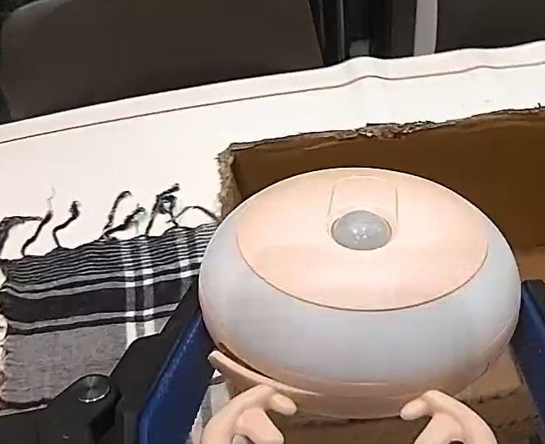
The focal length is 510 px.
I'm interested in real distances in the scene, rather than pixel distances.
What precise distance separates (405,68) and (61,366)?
445mm

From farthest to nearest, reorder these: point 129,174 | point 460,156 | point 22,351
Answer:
1. point 129,174
2. point 22,351
3. point 460,156

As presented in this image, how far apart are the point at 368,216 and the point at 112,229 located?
374 mm

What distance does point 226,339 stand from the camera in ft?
0.330

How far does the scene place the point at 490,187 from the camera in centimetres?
29.4

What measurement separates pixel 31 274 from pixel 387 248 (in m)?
0.405

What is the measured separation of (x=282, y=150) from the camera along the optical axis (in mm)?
265

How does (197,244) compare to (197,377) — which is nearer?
(197,377)

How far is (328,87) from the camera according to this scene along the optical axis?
51.7cm

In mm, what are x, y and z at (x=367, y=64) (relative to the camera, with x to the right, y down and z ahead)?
(102, -171, 532)

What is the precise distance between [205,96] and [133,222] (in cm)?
16.9

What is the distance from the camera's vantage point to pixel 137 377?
0.090 metres

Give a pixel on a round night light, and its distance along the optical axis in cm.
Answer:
(361, 284), 9.3 cm

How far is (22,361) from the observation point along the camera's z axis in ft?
1.222

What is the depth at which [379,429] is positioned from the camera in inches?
7.13

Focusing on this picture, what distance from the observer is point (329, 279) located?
0.094 meters

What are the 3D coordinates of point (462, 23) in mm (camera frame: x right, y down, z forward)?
(224, -236, 548)

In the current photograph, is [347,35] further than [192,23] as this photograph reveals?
Yes
